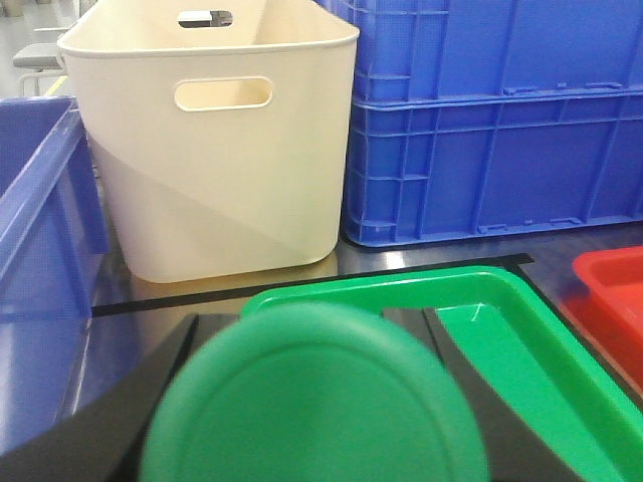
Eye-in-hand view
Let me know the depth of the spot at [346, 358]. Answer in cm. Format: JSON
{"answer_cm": 7.5}

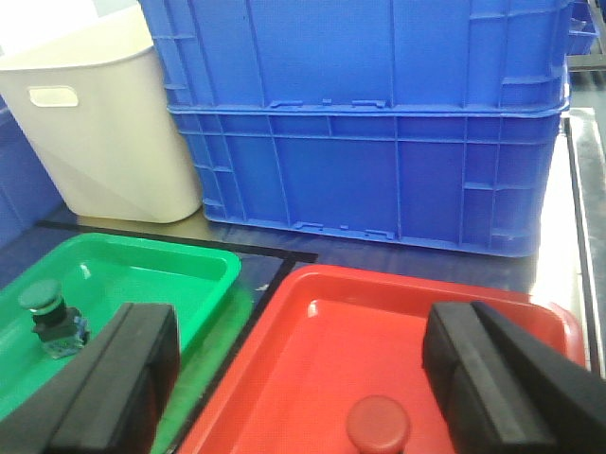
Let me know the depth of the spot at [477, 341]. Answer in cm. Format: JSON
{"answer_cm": 9.6}

